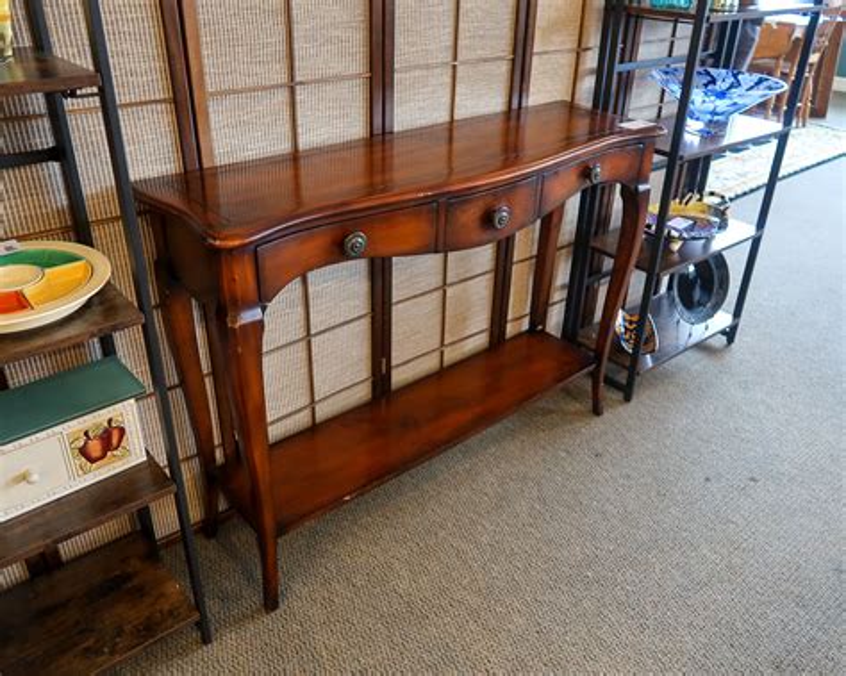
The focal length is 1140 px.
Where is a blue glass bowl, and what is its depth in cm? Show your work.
Pixel: (718, 95)
Edge pixels: (655, 81), (786, 88)
Span in pixels = √((786 − 655)² + (88 − 81)²) = 131 px
Physical span ≈ 38.6 cm
Depth = focal length × physical span ÷ span in pixels = 1140 × 38.6 ÷ 131 = 335.9 cm
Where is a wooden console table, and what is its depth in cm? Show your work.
Pixel: (379, 222)
Edge pixels: (190, 411), (650, 125)
Span in pixels = √((650 − 190)² + (411 − 125)²) = 542 px
Physical span ≈ 126.8 cm
Depth = focal length × physical span ÷ span in pixels = 1140 × 126.8 ÷ 542 = 266.7 cm
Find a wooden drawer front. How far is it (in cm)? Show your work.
Pixel: (345, 245)
Edge pixels: (259, 268), (436, 220)
Span in pixels = √((436 − 259)² + (268 − 220)²) = 183 px
Physical span ≈ 39.5 cm
Depth = focal length × physical span ÷ span in pixels = 1140 × 39.5 ÷ 183 = 246.1 cm
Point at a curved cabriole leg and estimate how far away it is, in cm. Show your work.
Pixel: (248, 403)
Edge pixels: (234, 254), (273, 607)
Span in pixels = √((273 − 234)² + (607 − 254)²) = 355 px
Physical span ≈ 75.4 cm
Depth = focal length × physical span ÷ span in pixels = 1140 × 75.4 ÷ 355 = 242.1 cm
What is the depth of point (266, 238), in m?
2.310
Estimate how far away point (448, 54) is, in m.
2.906
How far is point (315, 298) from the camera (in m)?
2.898
